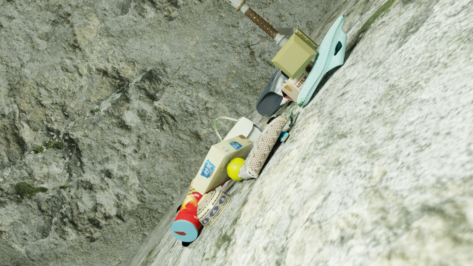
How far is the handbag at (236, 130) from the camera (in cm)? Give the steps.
Edges: (213, 127), (261, 132)
Physical size ~ 17.4 cm
Apparent size = sqrt((261 - 213)**2 + (132 - 127)**2) = 48 px
Focal length ~ 340 px
Distance = focal length * physical size / apparent size = 340 * 17.4 / 48 = 123.2 cm
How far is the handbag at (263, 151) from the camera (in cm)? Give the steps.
Edges: (279, 115), (245, 179)
Physical size ~ 19.5 cm
Apparent size = sqrt((279 - 245)**2 + (179 - 115)**2) = 72 px
Distance = focal length * physical size / apparent size = 340 * 19.5 / 72 = 92.1 cm
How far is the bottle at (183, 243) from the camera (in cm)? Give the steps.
Edges: (177, 207), (186, 247)
Physical size ~ 13.0 cm
Apparent size = sqrt((186 - 177)**2 + (247 - 207)**2) = 41 px
Distance = focal length * physical size / apparent size = 340 * 13.0 / 41 = 107.8 cm
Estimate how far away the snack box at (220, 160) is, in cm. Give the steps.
Edges: (242, 135), (197, 191)
Physical size ~ 22.7 cm
Apparent size = sqrt((242 - 197)**2 + (191 - 135)**2) = 72 px
Distance = focal length * physical size / apparent size = 340 * 22.7 / 72 = 107.2 cm
